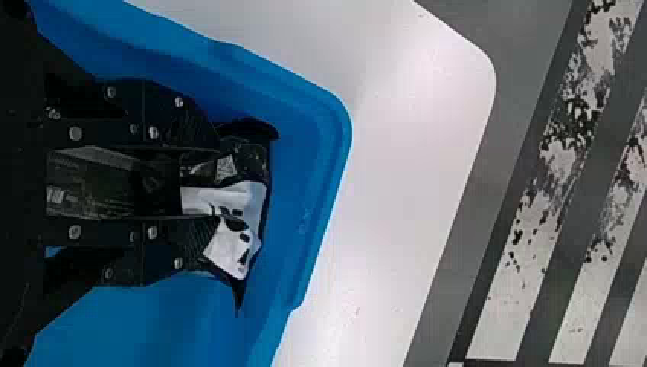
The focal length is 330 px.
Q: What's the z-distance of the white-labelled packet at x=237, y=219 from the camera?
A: Approx. 19.7 cm.
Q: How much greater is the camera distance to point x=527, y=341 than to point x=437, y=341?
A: Approx. 30.0 cm.
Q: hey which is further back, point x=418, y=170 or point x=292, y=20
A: Point x=418, y=170.
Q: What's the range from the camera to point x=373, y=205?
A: Approx. 28.8 cm.
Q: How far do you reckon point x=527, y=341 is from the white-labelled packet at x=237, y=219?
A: Approx. 213.5 cm.
